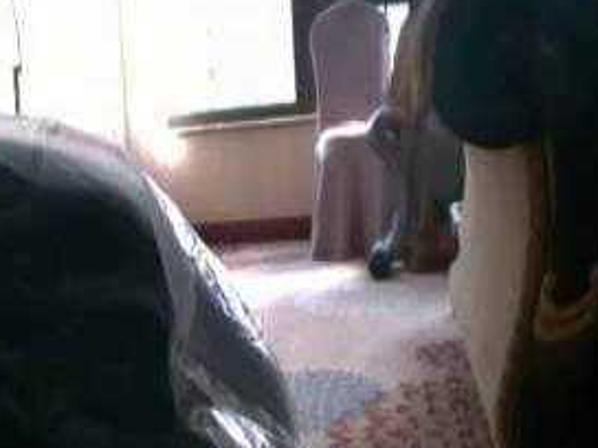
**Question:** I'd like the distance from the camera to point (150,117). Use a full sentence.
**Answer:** Point (150,117) appears at a camera distance of 3707 mm.

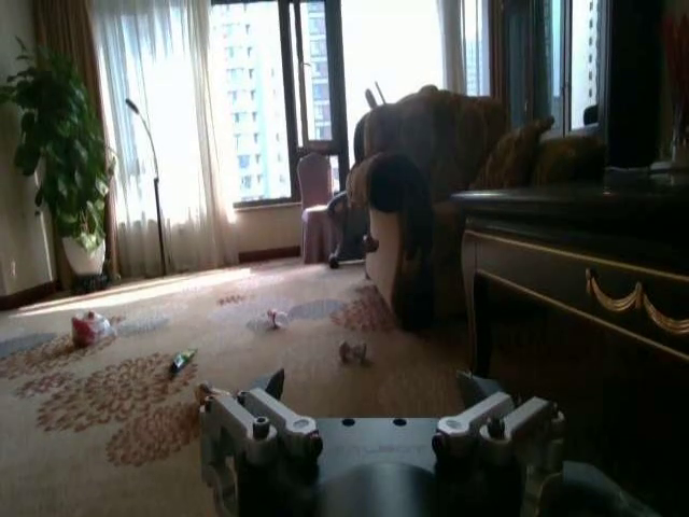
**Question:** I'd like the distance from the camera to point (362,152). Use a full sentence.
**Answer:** Point (362,152) appears at a camera distance of 2307 mm.

